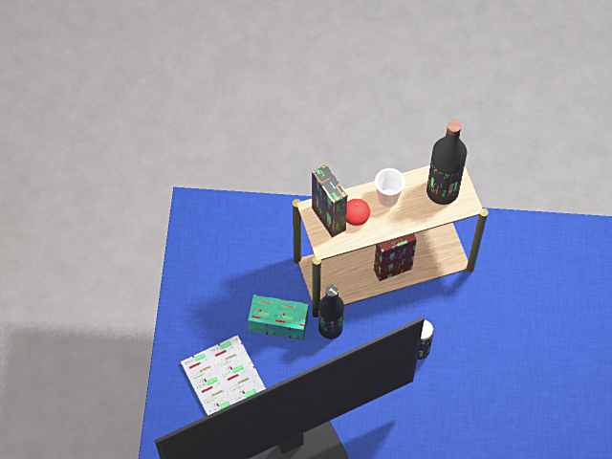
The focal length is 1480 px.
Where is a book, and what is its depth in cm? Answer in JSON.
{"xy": [223, 375], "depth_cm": 355.1}
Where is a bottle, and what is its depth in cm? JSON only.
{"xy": [447, 165], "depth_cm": 324.4}
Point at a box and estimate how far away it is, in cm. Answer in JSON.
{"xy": [329, 201], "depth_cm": 323.8}
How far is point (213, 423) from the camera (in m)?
3.023
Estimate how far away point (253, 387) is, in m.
3.538
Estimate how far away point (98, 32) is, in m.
5.066
